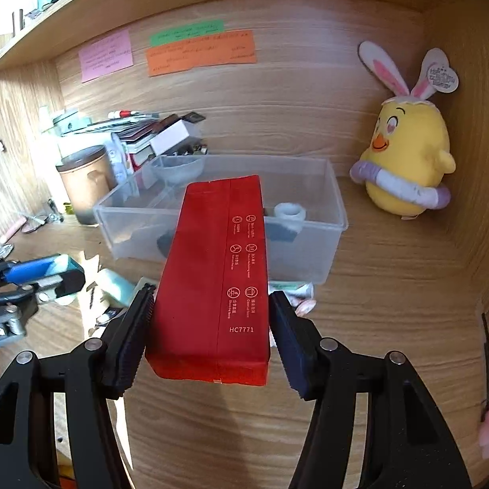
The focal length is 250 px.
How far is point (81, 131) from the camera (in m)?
0.397
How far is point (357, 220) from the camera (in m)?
0.297
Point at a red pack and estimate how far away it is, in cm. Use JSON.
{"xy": [210, 321], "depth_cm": 10.0}
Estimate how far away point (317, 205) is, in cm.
32.8
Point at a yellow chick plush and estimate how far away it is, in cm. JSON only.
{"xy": [402, 168], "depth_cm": 22.6}
